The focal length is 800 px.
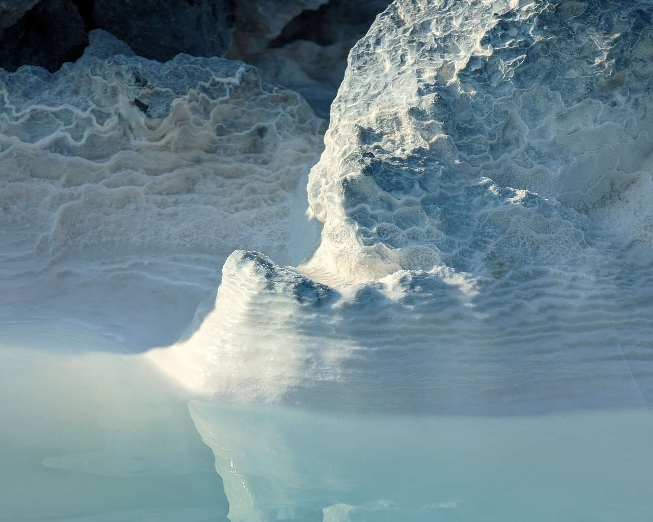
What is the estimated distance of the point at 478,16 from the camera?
2.35m

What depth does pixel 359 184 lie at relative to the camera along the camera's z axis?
6.76 feet

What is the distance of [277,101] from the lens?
283 centimetres

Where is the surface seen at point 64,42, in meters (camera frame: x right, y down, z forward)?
(-0.97, -0.81, 2.95)

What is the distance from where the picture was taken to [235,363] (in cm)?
195

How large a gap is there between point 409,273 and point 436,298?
92mm

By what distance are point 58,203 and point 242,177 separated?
61 cm

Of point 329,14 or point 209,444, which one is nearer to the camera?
point 209,444

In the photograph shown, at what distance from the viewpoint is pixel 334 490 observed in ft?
5.42

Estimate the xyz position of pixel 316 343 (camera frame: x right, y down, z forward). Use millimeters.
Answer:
(-23, 195, 1882)

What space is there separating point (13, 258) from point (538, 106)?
163cm

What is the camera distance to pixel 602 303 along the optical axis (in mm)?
1966

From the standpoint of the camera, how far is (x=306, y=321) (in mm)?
1882

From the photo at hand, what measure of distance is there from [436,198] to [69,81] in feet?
4.59

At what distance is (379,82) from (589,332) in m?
0.99

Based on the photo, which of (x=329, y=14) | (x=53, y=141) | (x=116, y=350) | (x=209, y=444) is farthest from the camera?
(x=329, y=14)

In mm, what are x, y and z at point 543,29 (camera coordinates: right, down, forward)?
(613, -656, 2248)

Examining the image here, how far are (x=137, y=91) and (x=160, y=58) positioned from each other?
56 centimetres

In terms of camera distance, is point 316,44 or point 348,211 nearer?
point 348,211

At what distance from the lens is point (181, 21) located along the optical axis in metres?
3.04

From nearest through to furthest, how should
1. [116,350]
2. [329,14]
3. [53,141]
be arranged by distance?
[116,350] < [53,141] < [329,14]

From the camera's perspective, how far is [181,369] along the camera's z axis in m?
2.04

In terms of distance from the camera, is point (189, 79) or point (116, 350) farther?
point (189, 79)
